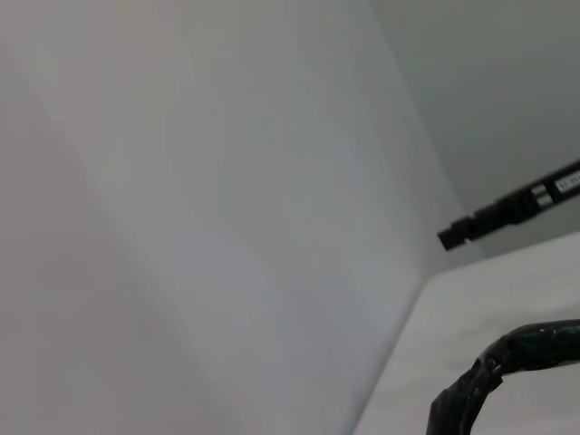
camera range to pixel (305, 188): 60.5 cm
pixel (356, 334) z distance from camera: 61.5 cm
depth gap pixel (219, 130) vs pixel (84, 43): 12.6 cm
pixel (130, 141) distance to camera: 39.0 cm
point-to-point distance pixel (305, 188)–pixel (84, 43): 29.4 cm
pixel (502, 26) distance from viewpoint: 82.6 cm
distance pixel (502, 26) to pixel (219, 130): 54.5 cm
